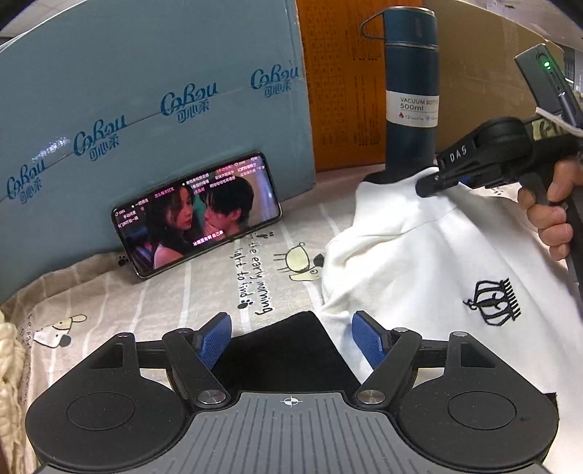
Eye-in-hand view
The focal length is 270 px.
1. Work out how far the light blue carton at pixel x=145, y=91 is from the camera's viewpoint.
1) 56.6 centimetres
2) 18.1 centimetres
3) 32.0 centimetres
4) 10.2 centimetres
2)
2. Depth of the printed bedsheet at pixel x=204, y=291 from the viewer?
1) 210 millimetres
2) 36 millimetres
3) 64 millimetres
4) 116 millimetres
1)
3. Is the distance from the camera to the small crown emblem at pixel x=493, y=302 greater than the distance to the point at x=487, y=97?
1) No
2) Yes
1)
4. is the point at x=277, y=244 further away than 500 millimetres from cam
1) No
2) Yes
1)
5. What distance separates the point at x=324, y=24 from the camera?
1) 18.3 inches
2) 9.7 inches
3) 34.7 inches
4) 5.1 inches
2)
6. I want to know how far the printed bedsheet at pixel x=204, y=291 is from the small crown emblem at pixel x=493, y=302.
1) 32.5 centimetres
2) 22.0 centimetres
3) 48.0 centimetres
2)
